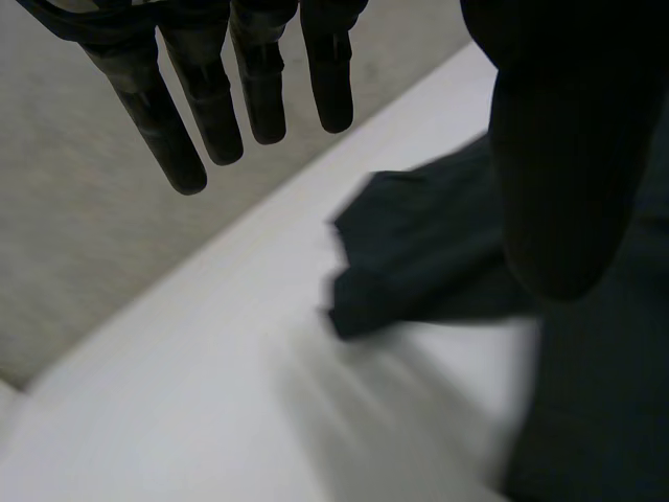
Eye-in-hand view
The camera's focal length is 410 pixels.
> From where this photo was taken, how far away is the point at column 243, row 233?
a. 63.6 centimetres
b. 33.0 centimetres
a
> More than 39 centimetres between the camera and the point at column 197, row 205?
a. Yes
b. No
a
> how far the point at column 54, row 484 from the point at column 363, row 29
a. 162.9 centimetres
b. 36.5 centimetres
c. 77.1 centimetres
c
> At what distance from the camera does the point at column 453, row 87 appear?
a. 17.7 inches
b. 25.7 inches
b
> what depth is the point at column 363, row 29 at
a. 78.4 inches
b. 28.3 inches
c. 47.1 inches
b
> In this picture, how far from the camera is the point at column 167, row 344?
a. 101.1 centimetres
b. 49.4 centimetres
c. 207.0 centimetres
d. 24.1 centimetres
b
